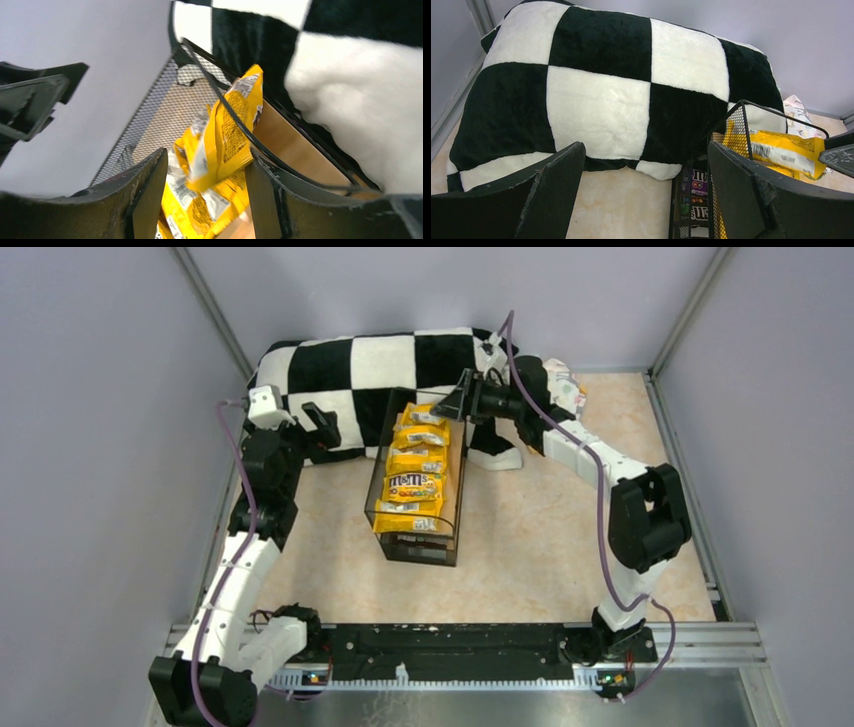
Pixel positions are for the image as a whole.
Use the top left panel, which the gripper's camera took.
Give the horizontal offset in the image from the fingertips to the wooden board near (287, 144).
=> Something like 2.8 inches right.
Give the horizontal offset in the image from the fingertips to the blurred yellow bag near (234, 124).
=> Something like 0.8 inches right.
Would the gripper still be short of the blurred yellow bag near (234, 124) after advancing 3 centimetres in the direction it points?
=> no
